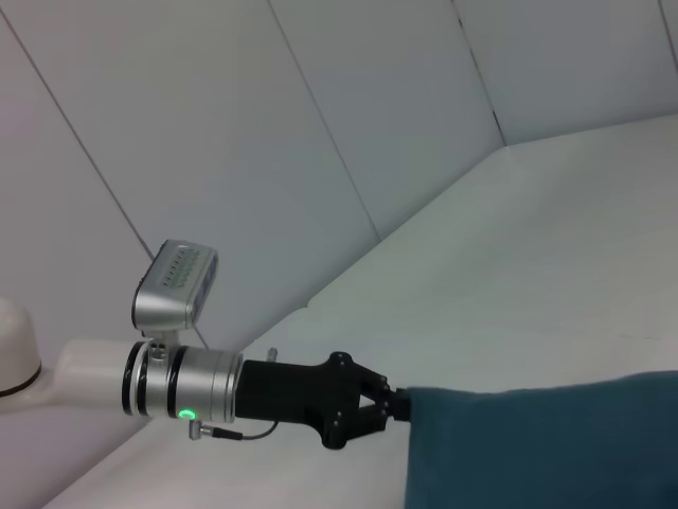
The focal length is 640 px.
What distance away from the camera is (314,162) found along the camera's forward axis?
110.6 cm

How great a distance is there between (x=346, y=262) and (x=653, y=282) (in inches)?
23.19

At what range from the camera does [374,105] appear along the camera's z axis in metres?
1.17

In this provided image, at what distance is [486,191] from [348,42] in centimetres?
35.9

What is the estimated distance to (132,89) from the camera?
91.7 centimetres

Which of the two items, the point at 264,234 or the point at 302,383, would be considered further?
the point at 264,234

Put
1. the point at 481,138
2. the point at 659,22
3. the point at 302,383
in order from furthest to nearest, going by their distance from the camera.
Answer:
the point at 481,138, the point at 659,22, the point at 302,383

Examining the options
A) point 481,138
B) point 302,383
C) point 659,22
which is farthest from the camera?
point 481,138

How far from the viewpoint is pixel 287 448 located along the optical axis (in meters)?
0.71

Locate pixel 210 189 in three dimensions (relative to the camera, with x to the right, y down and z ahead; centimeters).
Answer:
(-21.0, -10.5, 100.0)

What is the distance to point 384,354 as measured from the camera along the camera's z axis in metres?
0.80

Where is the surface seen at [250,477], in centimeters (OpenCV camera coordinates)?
(-10.2, 23.7, 69.3)

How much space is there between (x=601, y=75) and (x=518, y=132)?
222 millimetres

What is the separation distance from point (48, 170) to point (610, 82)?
90.5 cm

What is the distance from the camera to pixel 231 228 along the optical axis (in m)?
1.03

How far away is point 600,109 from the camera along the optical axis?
3.789ft

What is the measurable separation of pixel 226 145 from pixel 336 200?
0.749 feet

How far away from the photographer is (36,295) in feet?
2.85

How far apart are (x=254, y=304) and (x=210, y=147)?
0.26m

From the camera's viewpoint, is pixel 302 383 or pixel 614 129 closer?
pixel 302 383

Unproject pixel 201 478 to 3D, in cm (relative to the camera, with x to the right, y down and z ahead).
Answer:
(-16.4, 25.3, 73.7)

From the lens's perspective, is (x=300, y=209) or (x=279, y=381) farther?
(x=300, y=209)

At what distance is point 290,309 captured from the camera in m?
1.10
